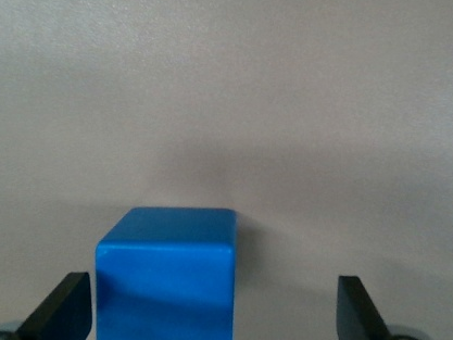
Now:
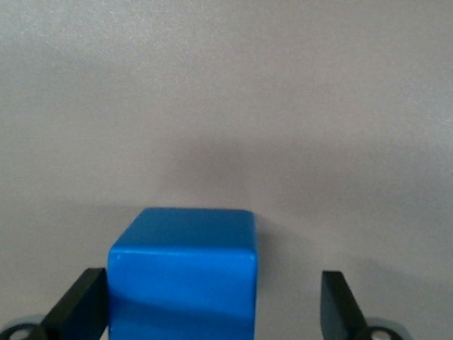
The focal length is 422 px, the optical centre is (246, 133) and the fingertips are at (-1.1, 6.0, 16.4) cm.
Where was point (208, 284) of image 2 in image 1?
[190, 276]
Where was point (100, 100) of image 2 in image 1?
[89, 106]
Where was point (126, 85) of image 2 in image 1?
[114, 91]
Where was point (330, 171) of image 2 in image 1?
[309, 171]
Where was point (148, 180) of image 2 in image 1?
[135, 181]
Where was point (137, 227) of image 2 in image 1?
[124, 225]
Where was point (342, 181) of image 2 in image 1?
[321, 181]
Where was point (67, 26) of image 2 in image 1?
[58, 36]
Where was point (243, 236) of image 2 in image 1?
[224, 232]
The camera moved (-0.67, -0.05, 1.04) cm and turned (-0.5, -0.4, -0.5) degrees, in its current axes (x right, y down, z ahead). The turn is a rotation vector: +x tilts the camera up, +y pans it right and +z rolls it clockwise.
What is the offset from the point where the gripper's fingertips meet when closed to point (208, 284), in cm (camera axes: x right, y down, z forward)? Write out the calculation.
Same point in image 1: (190, 276)
Lens distortion: small
Without the rotation = (190, 276) rotated by (0.5, 0.4, 0.5) degrees = (192, 271)
Parallax in x = 192 - 208 = -16 px
Pixels from centre = 192 - 246 = -54 px
Depth = (focal length * move right - pixels from centre * move ahead) / parallax = (422 * (-0.67) - (-54) * 1.04) / (-16) = (-282.74 - (-56.16)) / (-16) = -226.58 / (-16) = 14.2 cm
Right of the camera = (x - centre x) * depth / focal length = (208 - 246) * 14.2 / 422 = -1.3 cm
Down from the camera = (y - centre y) * depth / focal length = (284 - 133) * 14.2 / 422 = 5.1 cm
From the fingertips = (right, down, depth) - fingertips = (-1.3, 5.1, 14.2) - (-1.1, 6.0, 16.4) = (-0.2, -0.9, -2.2) cm
Between the fingers? maybe
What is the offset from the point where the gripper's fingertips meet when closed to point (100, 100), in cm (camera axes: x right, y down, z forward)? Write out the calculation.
Same point in image 1: (89, 106)
Lens distortion: small
Without the rotation = (89, 106) rotated by (0.5, 0.4, 0.5) degrees = (93, 101)
Parallax in x = 93 - 100 = -7 px, too small to triangulate
Estimated depth ≈ 17.6 cm
Right of the camera = (x - centre x) * depth / focal length = (100 - 246) * 17.6 / 422 = -6.1 cm
Down from the camera = (y - centre y) * depth / focal length = (100 - 133) * 17.6 / 422 = -1.4 cm
From the fingertips = (right, down, depth) - fingertips = (-6.1, -1.4, 17.6) - (-1.1, 6.0, 16.4) = (-5.0, -7.4, 1.2) cm
Between the fingers? no
